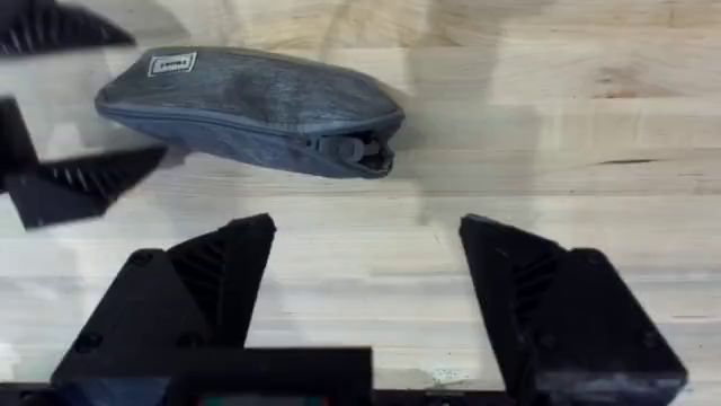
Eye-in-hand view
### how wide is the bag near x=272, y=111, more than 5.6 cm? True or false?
True

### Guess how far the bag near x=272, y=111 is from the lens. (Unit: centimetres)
Roughly 30.1 cm

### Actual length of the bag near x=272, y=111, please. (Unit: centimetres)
Roughly 22.0 cm

